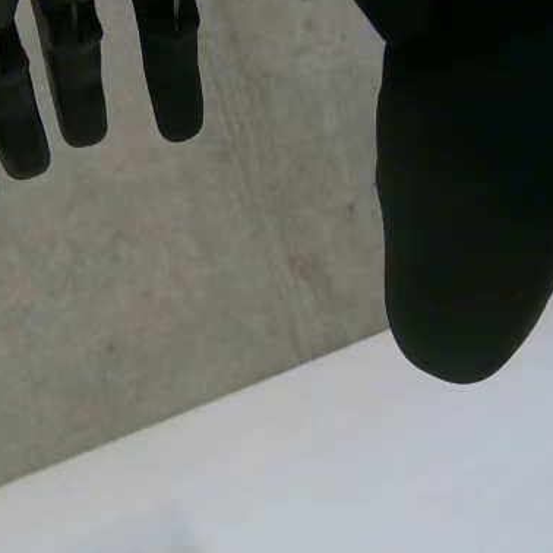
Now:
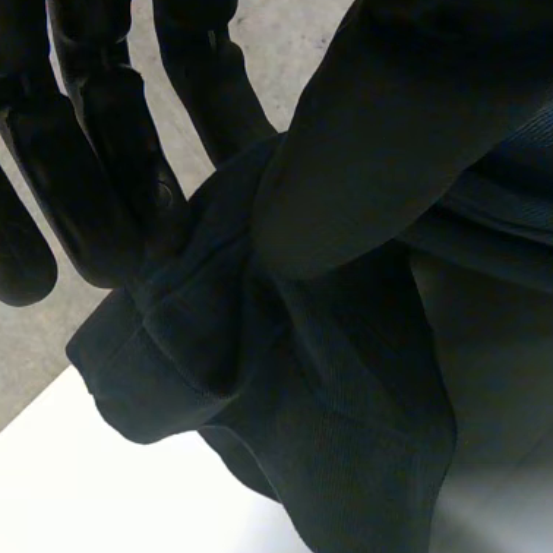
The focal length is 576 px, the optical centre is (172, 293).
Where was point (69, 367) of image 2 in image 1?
[52, 467]
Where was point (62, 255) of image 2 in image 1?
[96, 346]
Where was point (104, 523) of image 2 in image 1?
out of view
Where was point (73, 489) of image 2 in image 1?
out of view
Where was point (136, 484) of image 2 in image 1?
out of view
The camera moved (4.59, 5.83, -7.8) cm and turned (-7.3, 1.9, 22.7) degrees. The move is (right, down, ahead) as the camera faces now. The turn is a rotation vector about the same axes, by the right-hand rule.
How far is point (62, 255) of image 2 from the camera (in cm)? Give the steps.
Same point in image 1: (96, 346)
Lens distortion: small
With the camera's turn undone = (96, 346) rotated by (7.3, -1.9, -22.7) degrees = (90, 303)
Disparity in y = 303 - 255 = 48 px
Pixels from centre = 303 - 293 = 10 px
Depth = (focal length × move down - pixels from centre × move ahead) / disparity = (576 × 5.83 - 10 × (-7.8)) / 48 = (3358.08 - (-78)) / 48 = 3436.08 / 48 = 71.6 cm
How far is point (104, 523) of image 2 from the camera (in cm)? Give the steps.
Same point in image 1: out of view, so can't triangulate
Depth ≈ 46.2 cm
